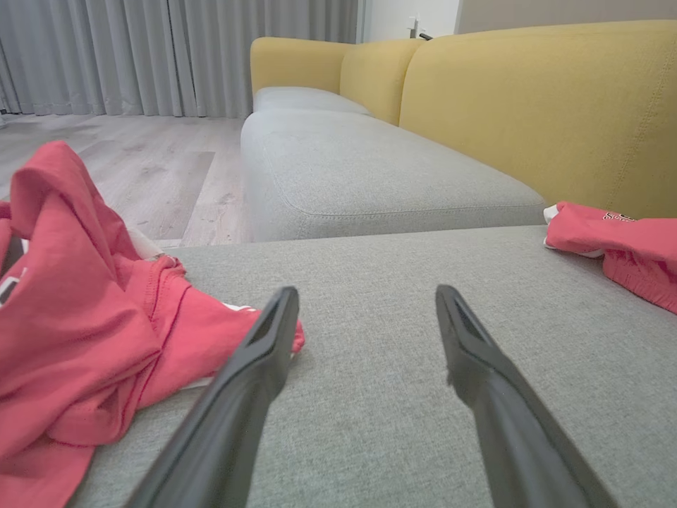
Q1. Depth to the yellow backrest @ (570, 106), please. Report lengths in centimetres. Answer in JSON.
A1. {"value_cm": 67.2}

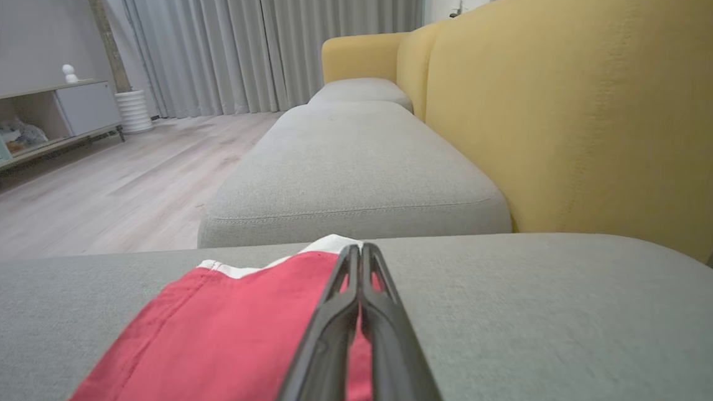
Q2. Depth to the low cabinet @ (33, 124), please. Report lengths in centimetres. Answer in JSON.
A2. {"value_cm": 206.4}

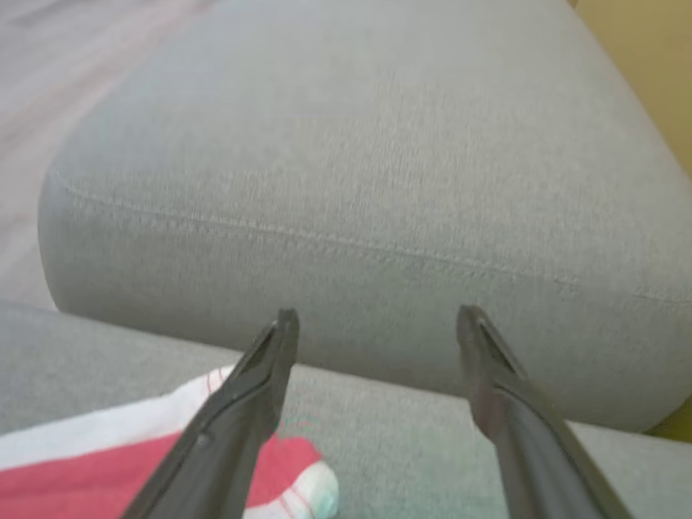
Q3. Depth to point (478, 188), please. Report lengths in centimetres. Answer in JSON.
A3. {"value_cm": 28.2}

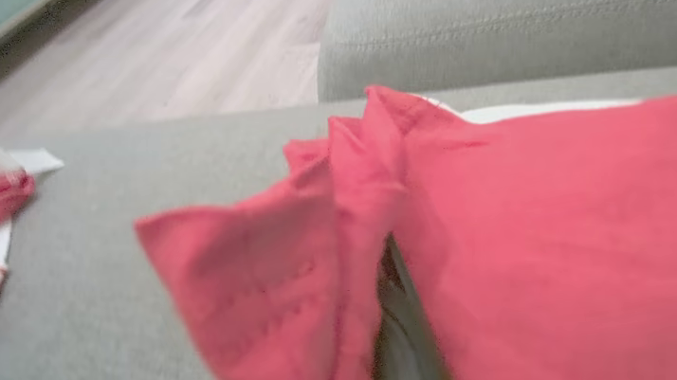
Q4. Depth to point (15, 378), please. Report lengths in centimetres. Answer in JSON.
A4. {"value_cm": 20.4}

